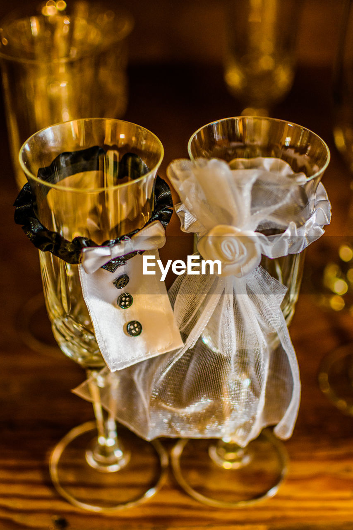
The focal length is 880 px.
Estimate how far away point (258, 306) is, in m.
0.398
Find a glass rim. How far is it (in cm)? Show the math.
Position in the image: (88, 189)
Edges: (20, 164), (164, 153)
Size in pixels = √((164 - 20)² + (164 - 153)²) = 144 px
True size ≈ 6.1 cm
Distance = focal length · true size / size in pixels = 880 · 6.1 / 144 = 37.3 cm
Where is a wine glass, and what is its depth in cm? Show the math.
Position in the image: (67, 309)
Edges: (83, 121), (104, 510)
Size in pixels = √((104 - 83)² + (510 - 121)²) = 390 px
True size ≈ 18.6 cm
Distance = focal length · true size / size in pixels = 880 · 18.6 / 390 = 42.0 cm
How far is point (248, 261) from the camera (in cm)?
37.0
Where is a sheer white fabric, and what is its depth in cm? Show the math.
Position in the image: (228, 309)
Edges: (192, 436), (268, 158)
Size in pixels = √((268 - 192)² + (436 - 158)²) = 288 px
True size ≈ 13.1 cm
Distance = focal length · true size / size in pixels = 880 · 13.1 / 288 = 40.0 cm
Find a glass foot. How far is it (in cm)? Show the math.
Position in the image: (106, 478)
Edges: (49, 468), (166, 473)
Size in pixels = √((166 - 49)² + (473 - 468)²) = 117 px
True size ≈ 6.4 cm
Distance = focal length · true size / size in pixels = 880 · 6.4 / 117 = 48.1 cm
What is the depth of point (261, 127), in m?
0.416
